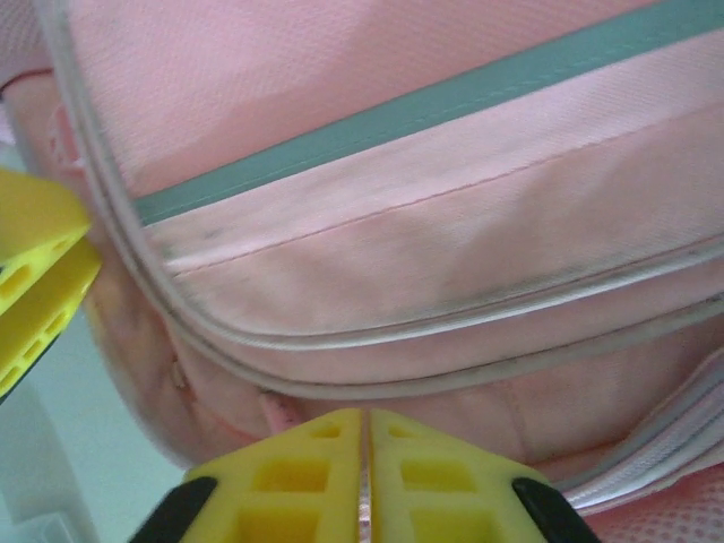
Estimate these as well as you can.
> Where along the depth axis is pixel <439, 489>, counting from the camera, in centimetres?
about 7.3 centimetres
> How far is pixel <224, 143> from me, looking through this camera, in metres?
about 0.128 metres
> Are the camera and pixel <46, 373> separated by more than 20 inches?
no
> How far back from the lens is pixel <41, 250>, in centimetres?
about 11.5 centimetres
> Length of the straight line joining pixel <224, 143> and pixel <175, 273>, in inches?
about 1.8 inches
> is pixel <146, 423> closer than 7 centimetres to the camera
no
